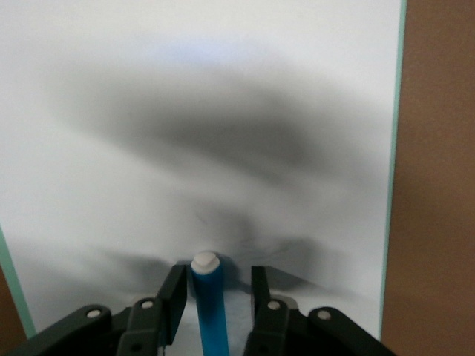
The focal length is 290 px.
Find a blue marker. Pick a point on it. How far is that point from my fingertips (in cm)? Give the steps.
Where the fingertips would meet: at (220, 283), depth ≈ 16.4 cm
Blue marker: at (206, 268), depth ≈ 14.9 cm
Ahead = object depth − fingertip depth = 14.9 − 16.4 = -1.5 cm
Right of the fingertips ≈ -0.6 cm
Down from the fingertips ≈ -1.3 cm
Distance = √(ahead² + right² + down²) = √((-1.5)² + (-0.6)² + (-1.3)²) = 2.1 cm
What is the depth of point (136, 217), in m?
0.15
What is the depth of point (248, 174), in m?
0.14
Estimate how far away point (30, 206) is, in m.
0.16
